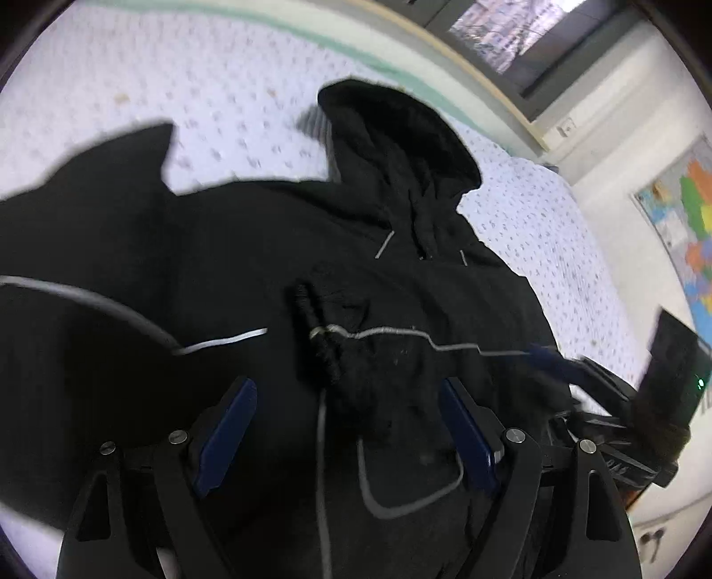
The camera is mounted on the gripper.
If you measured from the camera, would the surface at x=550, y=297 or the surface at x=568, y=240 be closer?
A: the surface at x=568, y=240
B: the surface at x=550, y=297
B

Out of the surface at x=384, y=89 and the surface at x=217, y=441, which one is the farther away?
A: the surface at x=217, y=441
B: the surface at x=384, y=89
B

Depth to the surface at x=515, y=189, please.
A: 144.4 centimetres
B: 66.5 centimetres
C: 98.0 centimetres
B

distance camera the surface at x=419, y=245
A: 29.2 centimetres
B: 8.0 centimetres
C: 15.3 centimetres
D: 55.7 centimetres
A

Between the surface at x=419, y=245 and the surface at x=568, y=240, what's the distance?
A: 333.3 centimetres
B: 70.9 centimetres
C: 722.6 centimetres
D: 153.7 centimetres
B

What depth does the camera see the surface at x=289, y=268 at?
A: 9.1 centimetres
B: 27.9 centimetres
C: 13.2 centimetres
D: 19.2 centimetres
D

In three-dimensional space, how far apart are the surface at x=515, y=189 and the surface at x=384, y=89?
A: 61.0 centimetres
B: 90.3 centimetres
A

